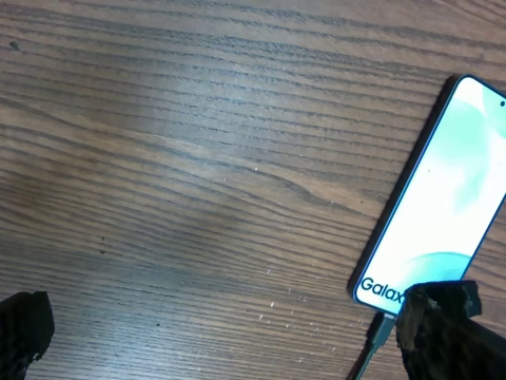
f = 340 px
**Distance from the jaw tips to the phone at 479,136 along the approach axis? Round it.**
14 centimeters

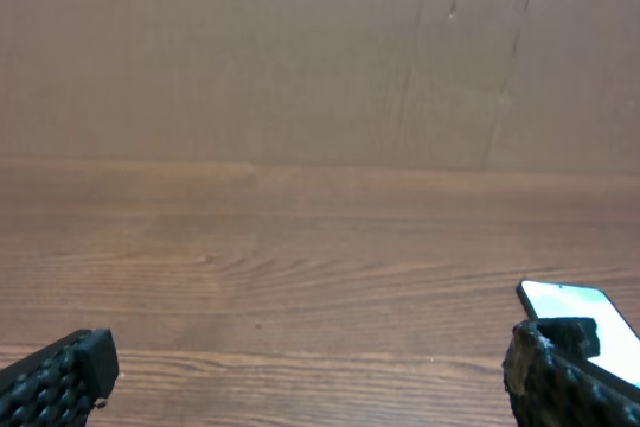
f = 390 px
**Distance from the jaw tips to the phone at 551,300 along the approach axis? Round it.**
21 centimeters

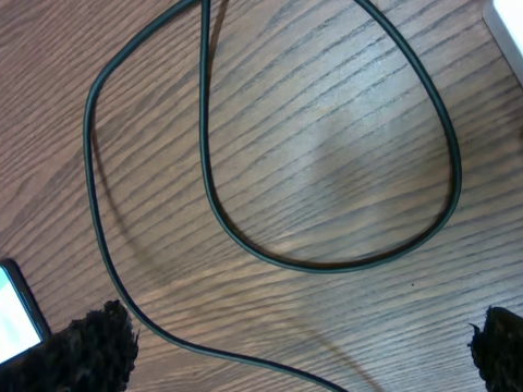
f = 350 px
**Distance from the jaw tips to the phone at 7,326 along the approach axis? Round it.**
15 centimeters

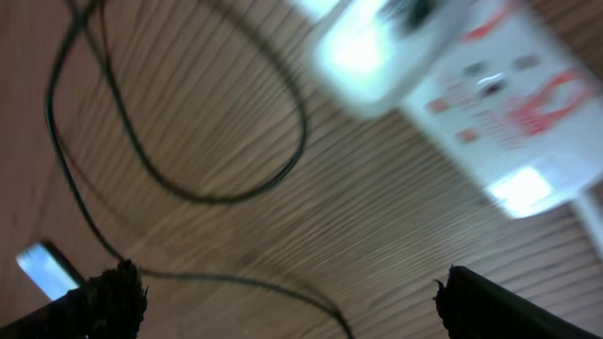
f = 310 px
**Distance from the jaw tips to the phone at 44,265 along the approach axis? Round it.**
20 centimeters

